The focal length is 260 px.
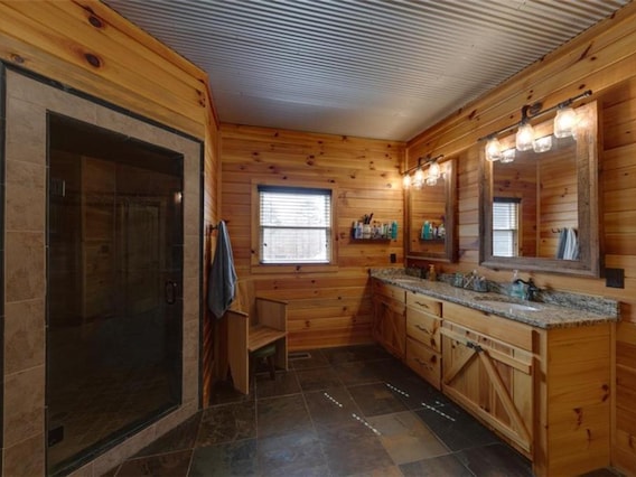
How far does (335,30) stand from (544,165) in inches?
72.8

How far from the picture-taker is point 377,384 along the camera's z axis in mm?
2514

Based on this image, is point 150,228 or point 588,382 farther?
point 150,228

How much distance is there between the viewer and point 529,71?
2.20 metres

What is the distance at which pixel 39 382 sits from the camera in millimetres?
1212

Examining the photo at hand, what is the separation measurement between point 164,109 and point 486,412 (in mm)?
3089

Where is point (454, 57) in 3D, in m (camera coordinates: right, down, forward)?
(1.01, -1.36, 2.06)

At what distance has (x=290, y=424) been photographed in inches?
76.3

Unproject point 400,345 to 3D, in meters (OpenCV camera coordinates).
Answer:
(0.87, 1.15, 2.91)

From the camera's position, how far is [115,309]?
275 cm

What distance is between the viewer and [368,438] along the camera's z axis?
1.83m

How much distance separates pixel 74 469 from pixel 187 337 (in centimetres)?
85

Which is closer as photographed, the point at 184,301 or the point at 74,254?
the point at 184,301

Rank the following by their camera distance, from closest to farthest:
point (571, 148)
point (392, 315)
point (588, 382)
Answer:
point (588, 382), point (571, 148), point (392, 315)

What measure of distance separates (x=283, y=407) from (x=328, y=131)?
301 cm

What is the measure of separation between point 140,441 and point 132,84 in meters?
2.31

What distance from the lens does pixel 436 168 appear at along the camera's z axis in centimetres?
318

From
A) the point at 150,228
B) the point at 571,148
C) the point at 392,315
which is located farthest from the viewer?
the point at 392,315

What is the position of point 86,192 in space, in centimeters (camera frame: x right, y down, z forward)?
(-238, -48, 256)

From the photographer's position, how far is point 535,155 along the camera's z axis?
2.20 meters

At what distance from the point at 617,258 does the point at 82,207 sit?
432 centimetres

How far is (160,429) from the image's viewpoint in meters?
1.77

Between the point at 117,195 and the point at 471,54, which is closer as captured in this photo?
the point at 471,54
